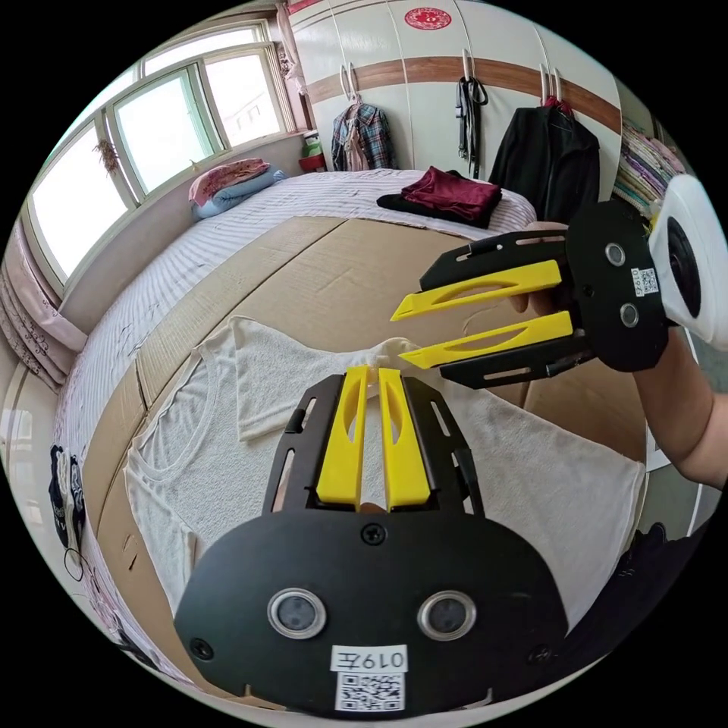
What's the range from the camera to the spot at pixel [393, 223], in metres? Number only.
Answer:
0.530
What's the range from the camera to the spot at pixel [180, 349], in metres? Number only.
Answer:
0.406
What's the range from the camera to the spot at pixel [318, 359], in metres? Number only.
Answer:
0.312
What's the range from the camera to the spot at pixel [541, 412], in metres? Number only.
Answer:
0.226
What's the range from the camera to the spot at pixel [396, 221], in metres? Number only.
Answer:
0.532
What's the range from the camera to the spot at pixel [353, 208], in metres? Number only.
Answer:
0.684
